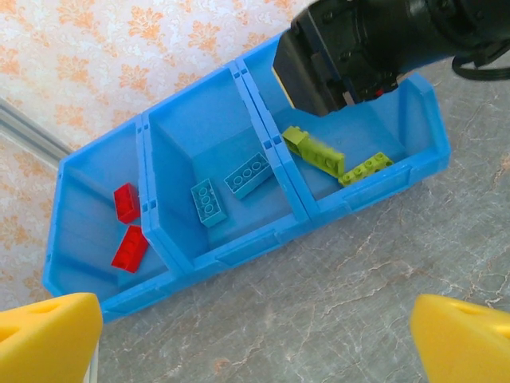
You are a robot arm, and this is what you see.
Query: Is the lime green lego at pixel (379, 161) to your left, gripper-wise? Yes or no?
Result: no
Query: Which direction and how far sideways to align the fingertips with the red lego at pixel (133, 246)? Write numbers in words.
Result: left by seventeen centimetres
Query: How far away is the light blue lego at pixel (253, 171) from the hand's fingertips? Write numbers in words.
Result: thirty-five centimetres
